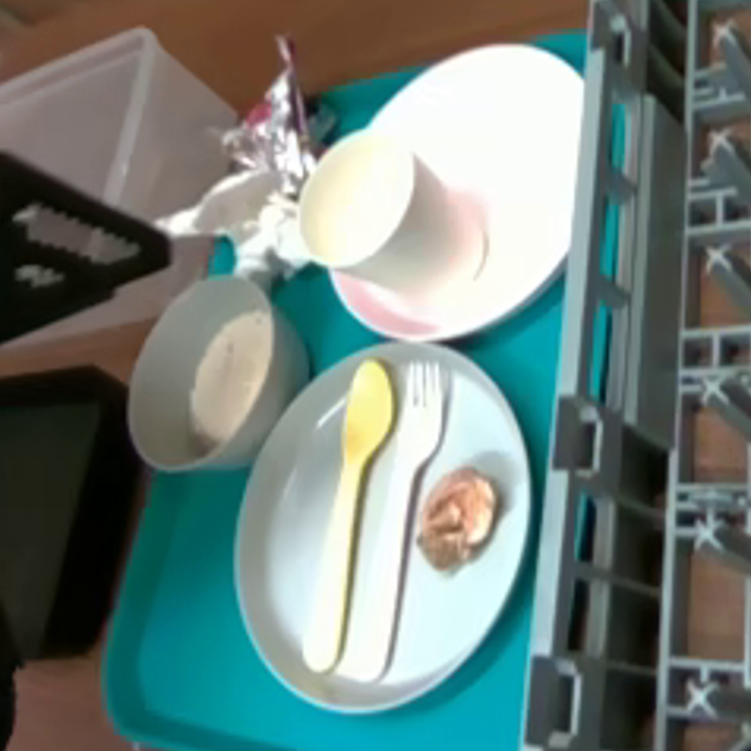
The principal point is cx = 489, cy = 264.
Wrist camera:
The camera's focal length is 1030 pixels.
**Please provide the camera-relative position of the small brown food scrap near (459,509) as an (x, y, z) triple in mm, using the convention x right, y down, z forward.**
(-15, 119, 496)

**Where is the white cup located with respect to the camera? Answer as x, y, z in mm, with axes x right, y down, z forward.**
(-49, -15, 501)

